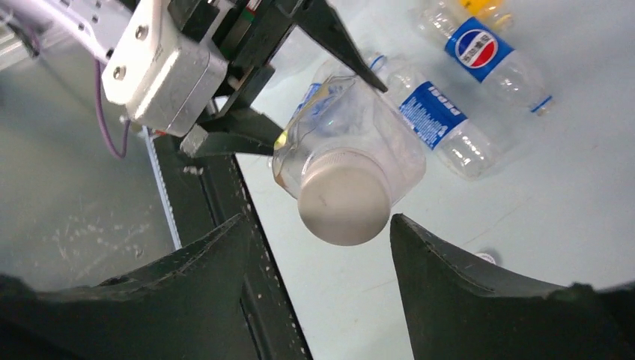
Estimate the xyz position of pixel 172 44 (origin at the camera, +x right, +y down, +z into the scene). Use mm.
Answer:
(-55, -51, 120)

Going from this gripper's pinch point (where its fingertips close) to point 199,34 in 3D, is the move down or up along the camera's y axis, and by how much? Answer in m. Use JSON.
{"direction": "up", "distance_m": 0.075}

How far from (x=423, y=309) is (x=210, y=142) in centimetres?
15.6

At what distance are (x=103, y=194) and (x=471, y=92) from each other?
60.4 cm

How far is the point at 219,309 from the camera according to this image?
106 millimetres

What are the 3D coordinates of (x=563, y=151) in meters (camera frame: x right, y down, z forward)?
(0.334, -0.039, 0.438)

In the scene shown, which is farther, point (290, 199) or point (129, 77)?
point (290, 199)

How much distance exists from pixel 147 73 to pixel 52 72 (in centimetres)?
69.2

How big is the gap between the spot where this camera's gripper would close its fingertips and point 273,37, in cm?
12.3

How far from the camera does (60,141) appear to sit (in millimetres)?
569

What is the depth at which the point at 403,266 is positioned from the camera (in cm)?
12.3

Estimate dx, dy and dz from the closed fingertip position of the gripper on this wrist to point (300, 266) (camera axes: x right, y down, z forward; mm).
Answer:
(-27, 103, 303)

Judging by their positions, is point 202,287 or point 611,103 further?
point 611,103

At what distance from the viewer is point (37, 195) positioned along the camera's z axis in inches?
21.40

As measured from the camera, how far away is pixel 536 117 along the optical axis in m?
0.456

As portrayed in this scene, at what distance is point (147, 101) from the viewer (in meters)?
0.127

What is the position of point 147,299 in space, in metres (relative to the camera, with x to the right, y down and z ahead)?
(-0.034, 0.024, 0.063)

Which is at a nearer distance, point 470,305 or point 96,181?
point 470,305

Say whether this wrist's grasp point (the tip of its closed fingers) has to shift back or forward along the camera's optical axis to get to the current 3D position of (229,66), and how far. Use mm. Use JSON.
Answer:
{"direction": "forward", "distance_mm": 62}

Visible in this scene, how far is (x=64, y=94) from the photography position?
59.8 centimetres

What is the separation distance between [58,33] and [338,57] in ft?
2.349

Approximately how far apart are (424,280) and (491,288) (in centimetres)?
3.5

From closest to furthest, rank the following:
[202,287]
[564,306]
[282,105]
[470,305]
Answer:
1. [564,306]
2. [470,305]
3. [202,287]
4. [282,105]

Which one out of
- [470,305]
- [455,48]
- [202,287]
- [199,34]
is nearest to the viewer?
[470,305]

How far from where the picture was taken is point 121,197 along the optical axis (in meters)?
0.519

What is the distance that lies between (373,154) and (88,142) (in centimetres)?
59.4

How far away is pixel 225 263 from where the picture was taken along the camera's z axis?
0.370 feet
